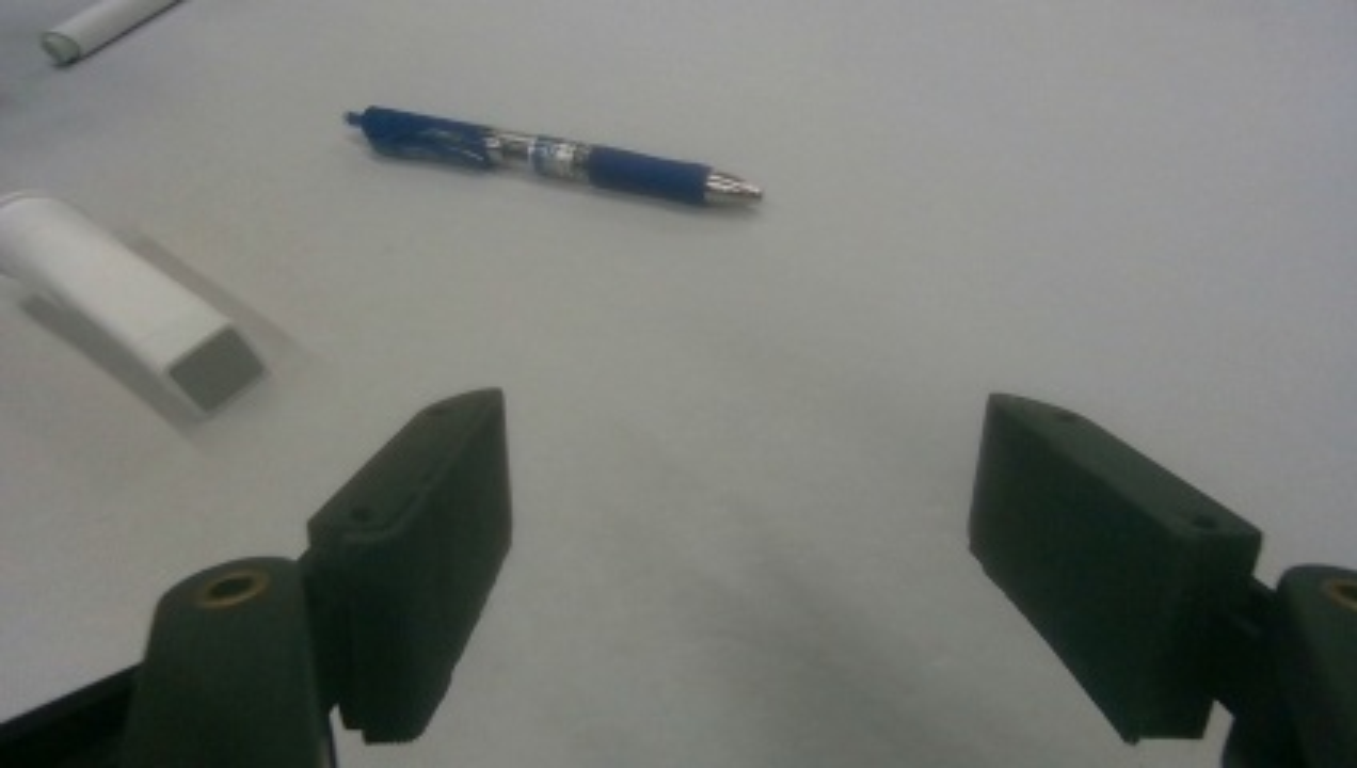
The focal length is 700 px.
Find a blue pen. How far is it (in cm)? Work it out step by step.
Position in the image: (401, 136)
Edges: (357, 126), (761, 196)
Size in the image = √((761 - 357)² + (196 - 126)²) = 410 px
Physical size ≈ 13.8 cm
Distance from the camera = focal length · physical size / size in the image = 700 · 13.8 / 410 = 23.6 cm
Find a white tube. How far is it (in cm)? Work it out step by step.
Position in the image: (62, 257)
Edges: (101, 328), (147, 263)
Size in the image = √((147 - 101)² + (328 - 263)²) = 80 px
Physical size ≈ 2.0 cm
Distance from the camera = focal length · physical size / size in the image = 700 · 2.0 / 80 = 17.5 cm
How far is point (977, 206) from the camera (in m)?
0.207
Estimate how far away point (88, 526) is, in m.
0.156
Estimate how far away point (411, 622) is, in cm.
6.6
